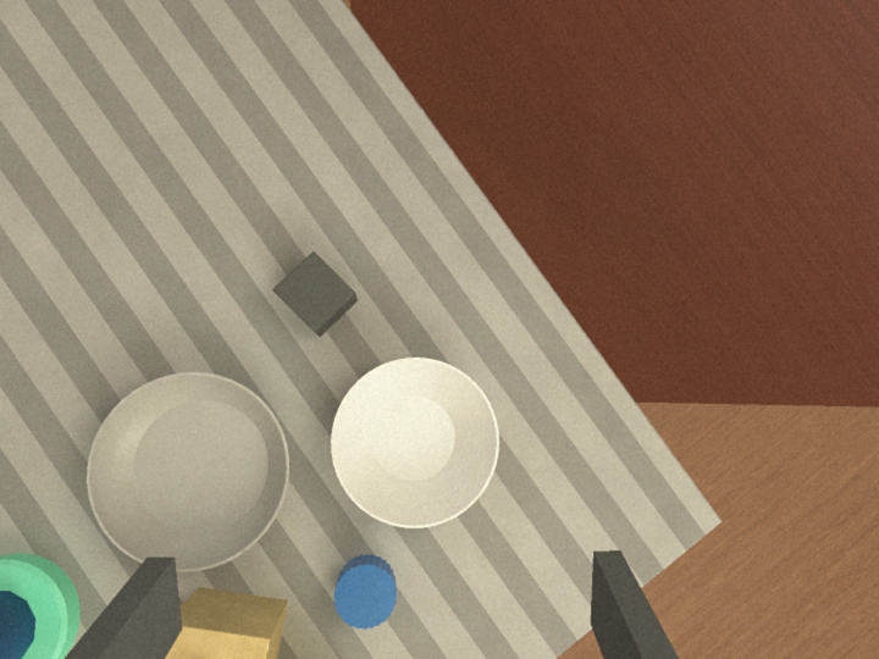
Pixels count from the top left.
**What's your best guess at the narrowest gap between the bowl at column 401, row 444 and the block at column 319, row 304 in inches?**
2

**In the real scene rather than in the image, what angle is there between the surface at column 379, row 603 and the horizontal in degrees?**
0

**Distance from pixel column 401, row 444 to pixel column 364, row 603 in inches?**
4

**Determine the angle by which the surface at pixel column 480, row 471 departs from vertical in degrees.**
31

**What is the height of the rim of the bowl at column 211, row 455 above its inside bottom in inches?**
1

